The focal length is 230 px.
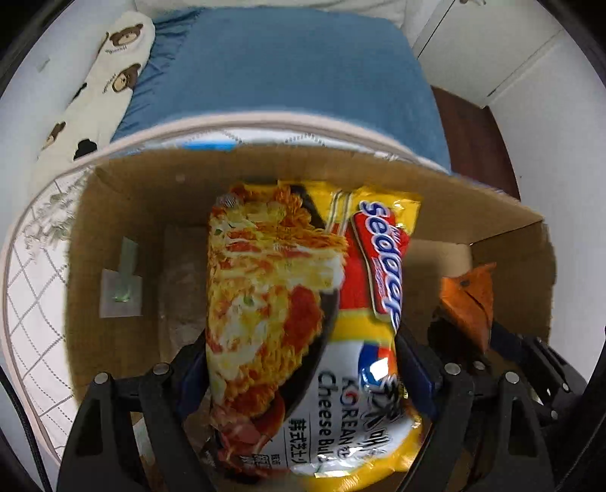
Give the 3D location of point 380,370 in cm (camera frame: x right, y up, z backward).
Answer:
(2.9, -4.2, -8.0)

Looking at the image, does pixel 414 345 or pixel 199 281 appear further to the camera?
pixel 199 281

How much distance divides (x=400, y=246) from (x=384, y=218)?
15 mm

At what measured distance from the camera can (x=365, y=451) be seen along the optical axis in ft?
0.229

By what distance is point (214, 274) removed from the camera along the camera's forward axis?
0.283 feet

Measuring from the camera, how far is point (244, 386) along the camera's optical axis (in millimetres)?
74

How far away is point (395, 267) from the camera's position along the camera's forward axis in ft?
0.311

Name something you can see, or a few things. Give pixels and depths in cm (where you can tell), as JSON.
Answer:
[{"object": "bear-print pillow", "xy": [110, 72]}, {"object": "yellow noodle packet", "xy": [303, 303], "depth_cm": 8.3}]

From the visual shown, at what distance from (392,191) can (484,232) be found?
0.444ft

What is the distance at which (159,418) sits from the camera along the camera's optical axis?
0.151 feet

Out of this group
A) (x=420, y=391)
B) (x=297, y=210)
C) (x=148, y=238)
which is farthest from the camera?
(x=148, y=238)

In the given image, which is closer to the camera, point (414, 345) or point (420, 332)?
point (414, 345)

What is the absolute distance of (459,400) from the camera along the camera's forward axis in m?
0.053

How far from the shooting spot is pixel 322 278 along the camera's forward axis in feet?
0.284

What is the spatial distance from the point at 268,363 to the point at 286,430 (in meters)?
0.028

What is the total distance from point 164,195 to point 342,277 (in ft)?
0.367

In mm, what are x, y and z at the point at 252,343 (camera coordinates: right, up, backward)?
(-19, -29, -78)

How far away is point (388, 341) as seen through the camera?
0.084 meters
